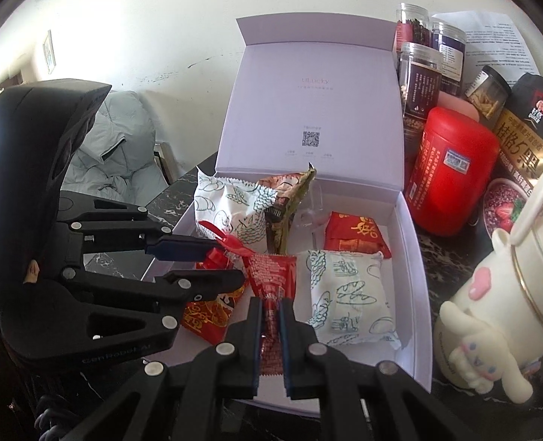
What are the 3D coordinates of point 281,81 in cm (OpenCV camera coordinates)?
(1.4, -18.7, 26.8)

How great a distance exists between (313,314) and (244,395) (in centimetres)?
10.7

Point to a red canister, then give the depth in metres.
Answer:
(451,172), 0.193 metres

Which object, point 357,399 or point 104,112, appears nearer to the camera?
point 357,399

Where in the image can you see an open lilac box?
[410,247]

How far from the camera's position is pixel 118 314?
73 millimetres

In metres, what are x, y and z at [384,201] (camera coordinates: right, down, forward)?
(0.130, -0.024, 0.242)

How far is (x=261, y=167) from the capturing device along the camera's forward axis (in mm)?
262

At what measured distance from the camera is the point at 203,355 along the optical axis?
0.07 m

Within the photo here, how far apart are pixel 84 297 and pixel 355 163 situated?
0.26m

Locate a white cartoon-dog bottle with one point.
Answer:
(507, 303)

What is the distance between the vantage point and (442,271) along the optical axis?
0.21 meters

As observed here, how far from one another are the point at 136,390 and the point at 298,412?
13.9 centimetres

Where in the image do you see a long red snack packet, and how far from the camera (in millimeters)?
[271,281], 131 millimeters

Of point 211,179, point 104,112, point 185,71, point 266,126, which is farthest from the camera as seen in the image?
point 104,112

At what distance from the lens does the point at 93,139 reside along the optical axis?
0.52 m

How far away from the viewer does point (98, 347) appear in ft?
0.19

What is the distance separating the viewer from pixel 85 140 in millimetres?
506

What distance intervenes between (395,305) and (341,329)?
0.08 m

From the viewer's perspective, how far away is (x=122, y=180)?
67.7 centimetres

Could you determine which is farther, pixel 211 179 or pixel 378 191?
pixel 378 191
